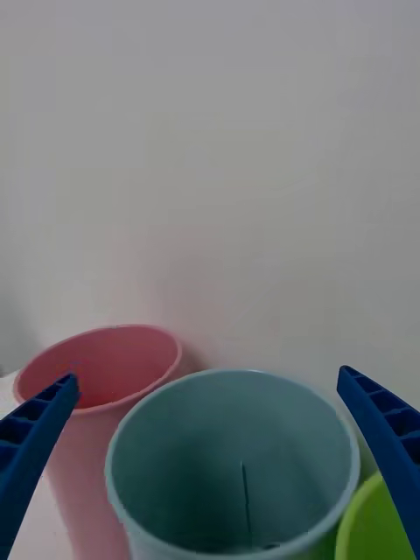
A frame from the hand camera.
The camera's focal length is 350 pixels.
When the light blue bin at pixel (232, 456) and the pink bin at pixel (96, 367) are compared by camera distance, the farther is the pink bin.
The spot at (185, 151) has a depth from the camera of 31 cm.
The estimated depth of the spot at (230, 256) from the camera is 31 cm.
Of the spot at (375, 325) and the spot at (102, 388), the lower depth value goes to the spot at (375, 325).
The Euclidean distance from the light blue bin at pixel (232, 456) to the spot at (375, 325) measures 18 cm.
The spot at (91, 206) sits 45 cm from the camera.
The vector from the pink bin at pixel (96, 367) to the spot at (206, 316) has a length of 17 cm.
